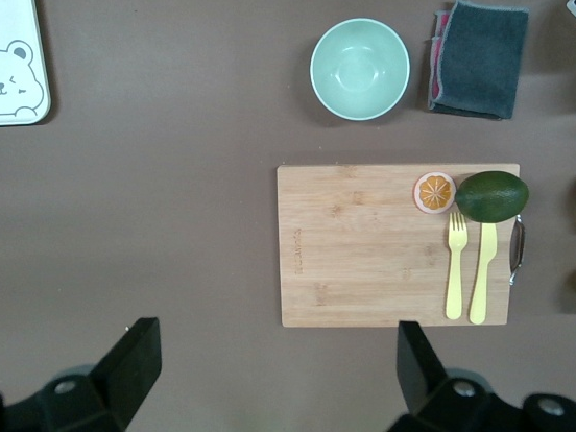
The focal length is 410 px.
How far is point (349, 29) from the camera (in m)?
0.489
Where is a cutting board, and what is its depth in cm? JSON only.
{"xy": [363, 257], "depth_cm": 57.1}
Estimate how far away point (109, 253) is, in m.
0.594
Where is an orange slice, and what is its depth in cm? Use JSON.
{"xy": [435, 187], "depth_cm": 54.6}
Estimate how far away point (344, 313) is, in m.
0.588
